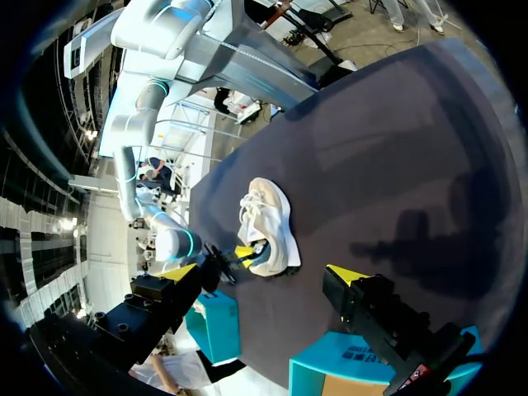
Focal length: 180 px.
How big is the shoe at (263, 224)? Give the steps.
True size ≈ 27.2 cm
Endpoints: (254, 178), (273, 276)
Apparent size = √((273 − 254)² + (276 − 178)²) = 100 px
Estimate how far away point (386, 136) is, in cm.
28.0
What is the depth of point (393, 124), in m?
0.27
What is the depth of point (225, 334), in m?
0.54
